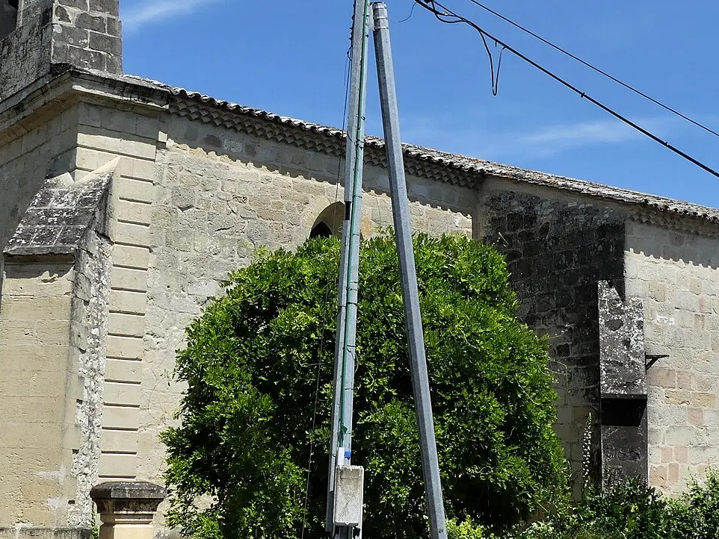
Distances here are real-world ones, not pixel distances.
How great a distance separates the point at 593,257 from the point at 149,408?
661 centimetres

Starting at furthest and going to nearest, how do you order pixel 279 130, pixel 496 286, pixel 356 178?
pixel 279 130, pixel 496 286, pixel 356 178

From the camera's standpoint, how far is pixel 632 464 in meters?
16.3

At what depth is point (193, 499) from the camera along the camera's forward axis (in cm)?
1416

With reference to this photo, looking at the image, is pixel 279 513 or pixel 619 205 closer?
pixel 279 513

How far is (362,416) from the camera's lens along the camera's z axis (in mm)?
12103

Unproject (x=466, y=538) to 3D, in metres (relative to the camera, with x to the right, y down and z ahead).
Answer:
(1.09, 2.74, 12.65)

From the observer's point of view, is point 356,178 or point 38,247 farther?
point 38,247

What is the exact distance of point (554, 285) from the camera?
18130 millimetres

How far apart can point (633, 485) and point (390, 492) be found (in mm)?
5328

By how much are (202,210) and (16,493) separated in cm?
440

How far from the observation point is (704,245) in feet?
63.5

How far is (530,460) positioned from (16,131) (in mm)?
8839

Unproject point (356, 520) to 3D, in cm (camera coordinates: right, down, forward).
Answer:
(-2, 218, 1084)

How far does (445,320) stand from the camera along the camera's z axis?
12.7 metres

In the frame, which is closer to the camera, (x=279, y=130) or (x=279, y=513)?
(x=279, y=513)

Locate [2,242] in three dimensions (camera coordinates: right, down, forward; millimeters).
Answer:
(-4978, -385, 17391)

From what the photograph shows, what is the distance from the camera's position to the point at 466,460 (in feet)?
41.5

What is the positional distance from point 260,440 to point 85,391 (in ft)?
13.5

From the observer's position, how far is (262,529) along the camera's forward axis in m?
11.8

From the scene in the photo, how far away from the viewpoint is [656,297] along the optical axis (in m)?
18.5

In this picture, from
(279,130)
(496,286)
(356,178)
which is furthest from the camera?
(279,130)

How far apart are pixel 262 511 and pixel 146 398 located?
4602 millimetres
